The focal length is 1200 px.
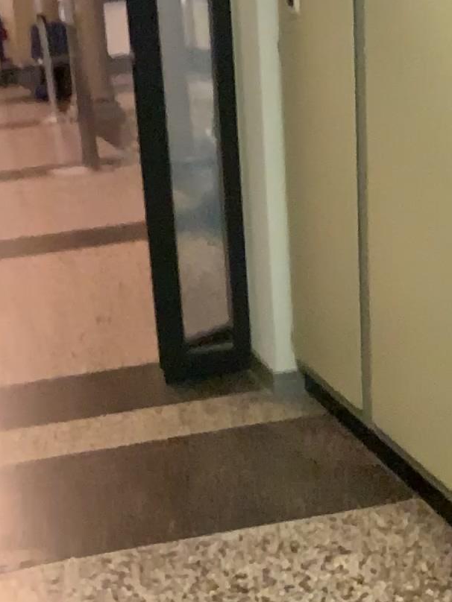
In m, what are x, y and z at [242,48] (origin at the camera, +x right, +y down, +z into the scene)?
(0.05, -0.80, 3.93)

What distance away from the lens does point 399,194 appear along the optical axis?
3070mm

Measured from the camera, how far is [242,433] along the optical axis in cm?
374

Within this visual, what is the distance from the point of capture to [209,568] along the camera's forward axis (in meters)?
2.93

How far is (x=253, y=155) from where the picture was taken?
4047 millimetres

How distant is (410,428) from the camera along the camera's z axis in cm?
325

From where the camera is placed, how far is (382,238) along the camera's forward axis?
3.22 m

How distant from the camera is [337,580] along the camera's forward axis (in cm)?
283

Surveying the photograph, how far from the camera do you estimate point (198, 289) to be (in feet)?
14.6

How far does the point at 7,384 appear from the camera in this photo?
4.32 m
